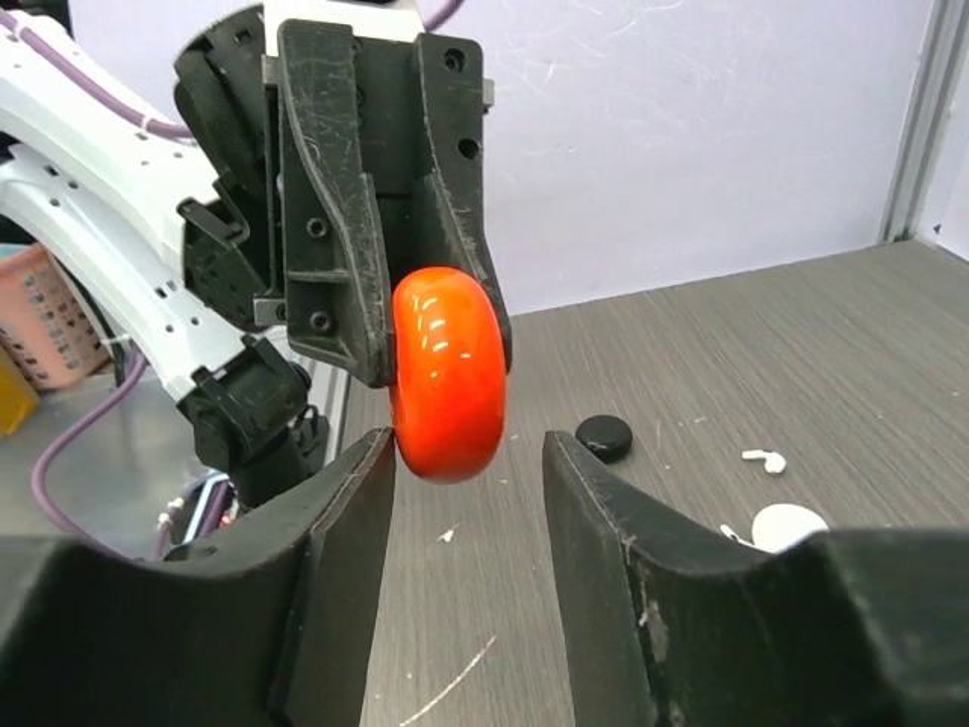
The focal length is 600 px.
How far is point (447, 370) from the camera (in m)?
0.118
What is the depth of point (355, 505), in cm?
10.7
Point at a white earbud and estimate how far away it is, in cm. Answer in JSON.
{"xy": [765, 459], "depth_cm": 47.8}
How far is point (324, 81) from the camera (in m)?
0.171
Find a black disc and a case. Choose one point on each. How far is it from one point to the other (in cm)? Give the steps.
Black disc: pixel (604, 436), depth ≈ 50.5 cm
Case: pixel (450, 371), depth ≈ 11.8 cm
Gap across the image ≈ 12.7 cm
Depth gap = 50.5 - 11.8 = 38.7 cm
Straight-line distance = √(gap across the image² + depth gap²) = √(12.7² + 38.7²) = 40.7 cm
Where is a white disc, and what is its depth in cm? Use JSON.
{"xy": [788, 527], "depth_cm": 40.6}
